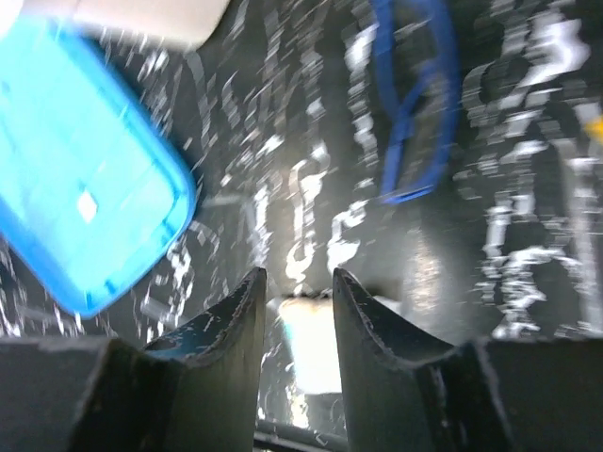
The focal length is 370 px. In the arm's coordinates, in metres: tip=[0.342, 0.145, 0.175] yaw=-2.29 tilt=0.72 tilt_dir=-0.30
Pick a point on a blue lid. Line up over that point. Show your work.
Blue lid: at (97, 192)
Where the gripper would land: (370, 211)
Offset right in the image ≈ -0.272 m
Offset up in the image ≈ 0.009 m
Image right, in the arm's axes = (cos(yaw), sin(yaw)) = (cos(-2.29), sin(-2.29)) = (-0.659, -0.752)
Image up, in the arm's axes = (-sin(yaw), cos(yaw)) = (0.752, -0.659)
Move = offset right × image right + offset up × image up = -0.272 × (-0.659, -0.752) + 0.009 × (0.752, -0.659) = (0.186, 0.199) m
Target = tip + move = (0.342, 0.145) + (0.186, 0.199) = (0.528, 0.344) m
Distance to move = √(0.186² + 0.199²) = 0.272 m
Already lined up (within 0.02 m)? 0.272 ≥ 0.02, so no
